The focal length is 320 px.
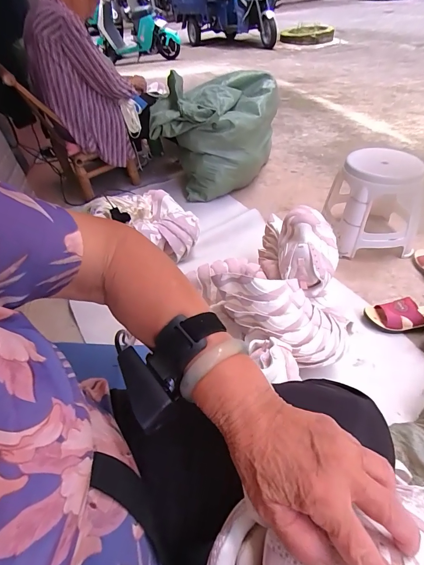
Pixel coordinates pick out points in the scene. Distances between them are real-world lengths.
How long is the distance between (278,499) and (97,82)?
56.61 inches

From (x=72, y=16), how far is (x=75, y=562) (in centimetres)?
143.2

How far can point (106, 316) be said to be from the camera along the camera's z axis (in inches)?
38.71

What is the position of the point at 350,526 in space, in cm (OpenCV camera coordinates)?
(8.3, 14.5, 19.8)

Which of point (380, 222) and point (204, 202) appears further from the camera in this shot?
point (204, 202)

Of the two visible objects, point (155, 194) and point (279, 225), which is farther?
point (155, 194)

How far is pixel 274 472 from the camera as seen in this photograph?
214 mm

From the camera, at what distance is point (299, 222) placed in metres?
0.795

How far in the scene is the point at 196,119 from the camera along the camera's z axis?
3.861 feet

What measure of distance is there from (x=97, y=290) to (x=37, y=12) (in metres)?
1.334

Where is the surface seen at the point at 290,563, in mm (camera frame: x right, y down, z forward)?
(53, 188, 227)

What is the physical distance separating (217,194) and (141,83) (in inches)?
24.74

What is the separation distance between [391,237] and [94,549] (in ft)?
3.686

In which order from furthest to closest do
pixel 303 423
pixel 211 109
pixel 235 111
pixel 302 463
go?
pixel 235 111, pixel 211 109, pixel 303 423, pixel 302 463

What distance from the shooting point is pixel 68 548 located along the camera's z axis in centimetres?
20.5

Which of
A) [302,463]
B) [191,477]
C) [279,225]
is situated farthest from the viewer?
[279,225]

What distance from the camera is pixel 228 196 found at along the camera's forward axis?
4.827 ft

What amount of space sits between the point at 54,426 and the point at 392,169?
3.685 feet

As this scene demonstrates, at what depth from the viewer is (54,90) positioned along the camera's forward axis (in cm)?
118.7

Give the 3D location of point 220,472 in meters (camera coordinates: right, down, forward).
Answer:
(0.009, 0.192, 0.336)

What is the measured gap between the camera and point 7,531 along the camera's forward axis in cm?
17.2

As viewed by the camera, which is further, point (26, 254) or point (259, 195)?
point (259, 195)

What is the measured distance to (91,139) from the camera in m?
1.328
